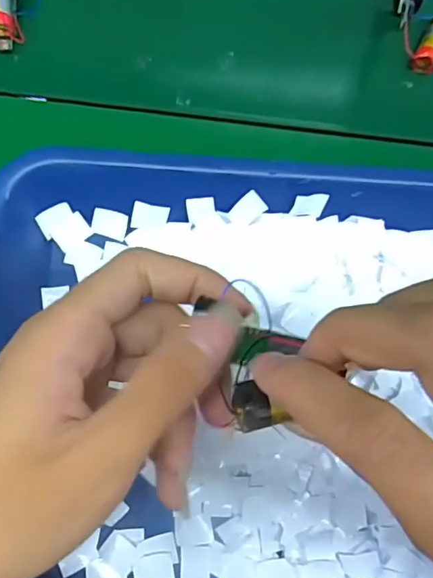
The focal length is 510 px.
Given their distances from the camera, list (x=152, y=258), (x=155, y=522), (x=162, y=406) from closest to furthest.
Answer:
(x=162, y=406) < (x=152, y=258) < (x=155, y=522)

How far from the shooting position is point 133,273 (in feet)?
0.57

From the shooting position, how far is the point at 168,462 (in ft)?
0.62

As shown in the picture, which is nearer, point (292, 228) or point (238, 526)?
point (238, 526)

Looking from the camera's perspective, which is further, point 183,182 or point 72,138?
point 72,138

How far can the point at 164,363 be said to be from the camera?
15.2 centimetres

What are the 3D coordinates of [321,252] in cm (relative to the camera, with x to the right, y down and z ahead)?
(6.0, -2.1, 29.3)

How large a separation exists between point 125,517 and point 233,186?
0.603 feet

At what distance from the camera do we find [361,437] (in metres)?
0.12

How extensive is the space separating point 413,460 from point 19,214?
0.755ft

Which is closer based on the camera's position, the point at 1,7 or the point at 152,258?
the point at 152,258

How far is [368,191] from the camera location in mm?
283

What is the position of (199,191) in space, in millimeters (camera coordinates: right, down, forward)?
(-9, -53, 280)

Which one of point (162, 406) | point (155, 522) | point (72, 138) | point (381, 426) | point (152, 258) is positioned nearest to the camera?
point (381, 426)

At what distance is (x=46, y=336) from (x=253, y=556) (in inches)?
6.92

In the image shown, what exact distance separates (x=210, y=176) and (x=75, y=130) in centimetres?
36.4

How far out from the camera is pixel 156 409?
14.9cm

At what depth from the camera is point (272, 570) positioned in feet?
0.83

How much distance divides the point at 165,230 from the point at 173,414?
159 mm

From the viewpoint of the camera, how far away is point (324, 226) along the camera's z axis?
0.29 metres

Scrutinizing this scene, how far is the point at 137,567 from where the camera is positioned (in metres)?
0.25

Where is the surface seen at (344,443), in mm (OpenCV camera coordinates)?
(31, 38, 123)
